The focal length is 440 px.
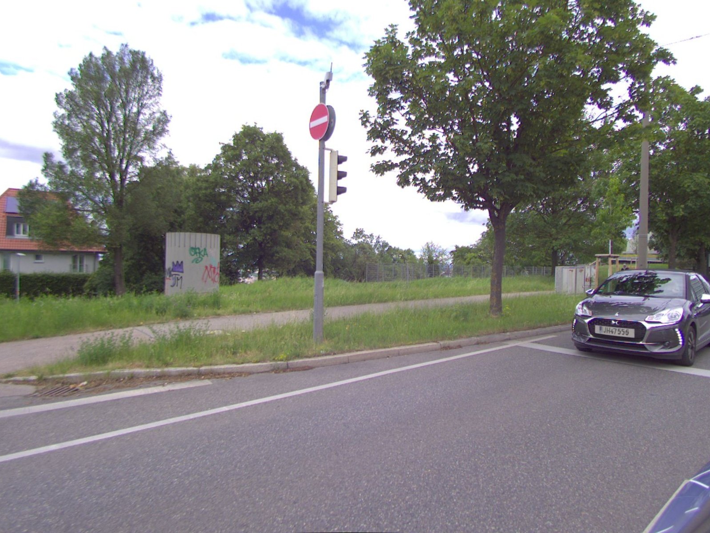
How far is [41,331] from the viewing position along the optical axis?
8.64 meters

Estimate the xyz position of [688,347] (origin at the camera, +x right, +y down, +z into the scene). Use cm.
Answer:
(497, 115, 663)

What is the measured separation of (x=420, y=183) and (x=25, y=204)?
33.2 metres

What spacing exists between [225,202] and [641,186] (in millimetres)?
32064

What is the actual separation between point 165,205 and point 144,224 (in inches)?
216

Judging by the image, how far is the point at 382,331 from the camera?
794 cm

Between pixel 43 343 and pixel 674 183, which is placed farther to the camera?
pixel 674 183

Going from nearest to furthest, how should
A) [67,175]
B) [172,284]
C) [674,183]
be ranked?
[172,284], [674,183], [67,175]

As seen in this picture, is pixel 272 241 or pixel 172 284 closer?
pixel 172 284

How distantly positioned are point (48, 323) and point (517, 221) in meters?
29.0

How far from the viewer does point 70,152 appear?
32.2 m

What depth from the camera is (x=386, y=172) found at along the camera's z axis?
11759 millimetres

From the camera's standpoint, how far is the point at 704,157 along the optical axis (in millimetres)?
24326

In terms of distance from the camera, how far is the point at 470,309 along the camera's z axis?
1073 cm

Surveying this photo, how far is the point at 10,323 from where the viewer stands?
8.53 meters

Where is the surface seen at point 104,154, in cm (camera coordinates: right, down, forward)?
(-1791, -767, 3122)

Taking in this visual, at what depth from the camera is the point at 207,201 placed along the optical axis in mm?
33431

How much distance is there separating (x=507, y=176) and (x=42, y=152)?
36.7 metres

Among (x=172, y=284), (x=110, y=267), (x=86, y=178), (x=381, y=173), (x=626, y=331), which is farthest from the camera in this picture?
(x=110, y=267)

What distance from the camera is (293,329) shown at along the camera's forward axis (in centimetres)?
775

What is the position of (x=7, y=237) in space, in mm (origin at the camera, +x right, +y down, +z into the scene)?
(-34191, -2717, 42916)

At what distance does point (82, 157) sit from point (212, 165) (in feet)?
30.9

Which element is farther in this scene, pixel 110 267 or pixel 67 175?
pixel 110 267
